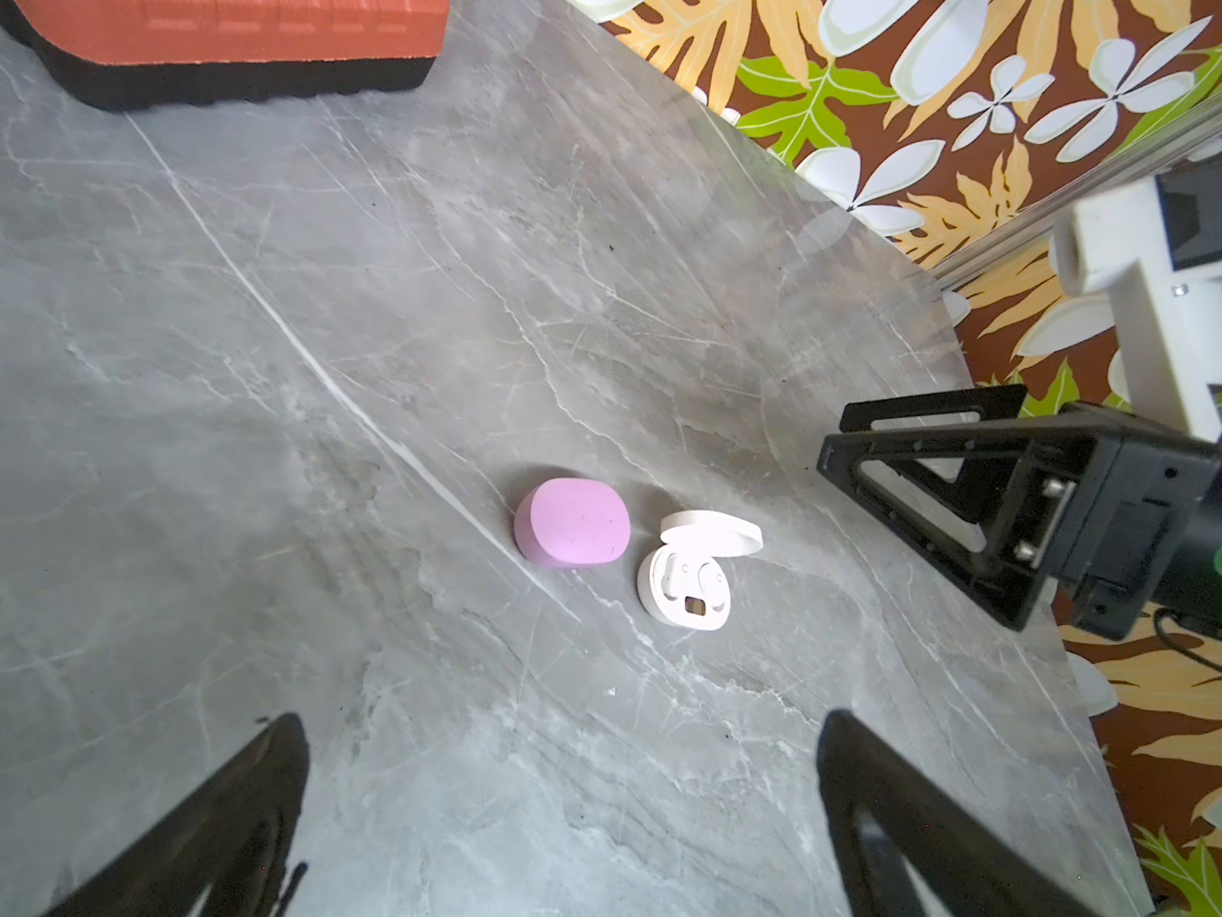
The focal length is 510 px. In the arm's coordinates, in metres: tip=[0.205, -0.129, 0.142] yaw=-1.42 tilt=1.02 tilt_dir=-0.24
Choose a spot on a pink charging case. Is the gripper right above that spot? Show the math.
Pink charging case: pixel (571, 523)
Spot straight below the gripper: (371, 732)
Gap right in the picture ~ 0.074 m
Gap up in the picture ~ 0.082 m
Picture right, in the arm's axes = (cos(yaw), sin(yaw)) = (cos(-1.42), sin(-1.42)) = (0.150, -0.989)
Picture up, in the arm's axes = (-sin(yaw), cos(yaw)) = (0.989, 0.150)
Move = gap right * picture right + gap up * picture up = 0.074 * (0.150, -0.989) + 0.082 * (0.989, 0.150) = (0.092, -0.061) m
Target = tip + move = (0.205, -0.129) + (0.092, -0.061) = (0.297, -0.190) m
Distance to move = sqrt(0.092**2 + (-0.061)**2) = 0.110 m
Lined up (within 0.02 m)? 0.110 >= 0.02, so no
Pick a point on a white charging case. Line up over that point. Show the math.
White charging case: pixel (683, 584)
Spot straight below the gripper: (371, 732)
Gap right in the picture ~ 0.151 m
Gap up in the picture ~ 0.064 m
Picture right, in the arm's axes = (cos(yaw), sin(yaw)) = (cos(-1.42), sin(-1.42)) = (0.150, -0.989)
Picture up, in the arm's axes = (-sin(yaw), cos(yaw)) = (0.989, 0.150)
Move = gap right * picture right + gap up * picture up = 0.151 * (0.150, -0.989) + 0.064 * (0.989, 0.150) = (0.086, -0.140) m
Target = tip + move = (0.205, -0.129) + (0.086, -0.140) = (0.291, -0.269) m
Distance to move = sqrt(0.086**2 + (-0.140)**2) = 0.164 m
Lined up before moving (within 0.02 m)? 0.164 >= 0.02, so no
